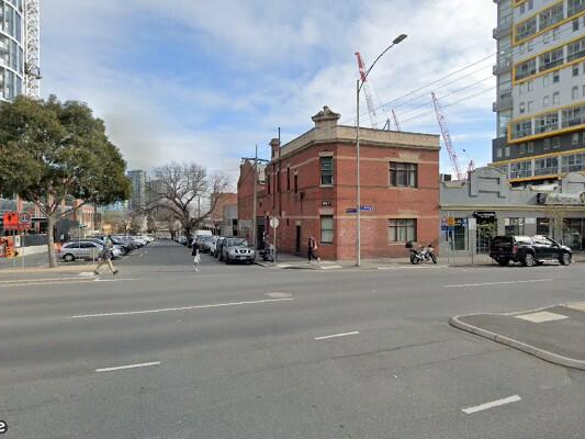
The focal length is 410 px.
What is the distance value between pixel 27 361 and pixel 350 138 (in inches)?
913

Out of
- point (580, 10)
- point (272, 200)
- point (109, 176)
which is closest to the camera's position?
point (109, 176)

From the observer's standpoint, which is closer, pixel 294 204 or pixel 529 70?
pixel 294 204

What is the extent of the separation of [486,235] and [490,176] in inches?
177

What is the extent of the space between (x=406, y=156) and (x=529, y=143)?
1824 inches

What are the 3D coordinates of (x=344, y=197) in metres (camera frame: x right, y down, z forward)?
(3.37, -1.47, 26.58)

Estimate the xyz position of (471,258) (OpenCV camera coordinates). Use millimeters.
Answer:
(12165, 2648, 27752)

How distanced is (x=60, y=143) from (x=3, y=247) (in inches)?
669

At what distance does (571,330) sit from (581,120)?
60030mm

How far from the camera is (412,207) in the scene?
28430mm

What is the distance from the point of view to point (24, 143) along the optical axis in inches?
785

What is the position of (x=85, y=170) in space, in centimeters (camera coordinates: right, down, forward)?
(-1080, -255, 2115)

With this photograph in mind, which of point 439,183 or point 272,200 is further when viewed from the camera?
point 272,200

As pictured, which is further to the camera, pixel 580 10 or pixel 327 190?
pixel 580 10

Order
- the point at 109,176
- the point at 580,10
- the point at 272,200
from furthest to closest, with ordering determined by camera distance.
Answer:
the point at 580,10 → the point at 272,200 → the point at 109,176

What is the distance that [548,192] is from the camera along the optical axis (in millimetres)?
33041

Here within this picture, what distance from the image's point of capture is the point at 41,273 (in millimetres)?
19718

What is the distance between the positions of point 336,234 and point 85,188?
15.2m

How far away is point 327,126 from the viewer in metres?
27.3

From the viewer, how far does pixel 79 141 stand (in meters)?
21.1

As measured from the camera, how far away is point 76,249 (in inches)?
1154

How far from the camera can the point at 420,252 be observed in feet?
83.4

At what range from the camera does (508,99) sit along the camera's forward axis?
225 ft
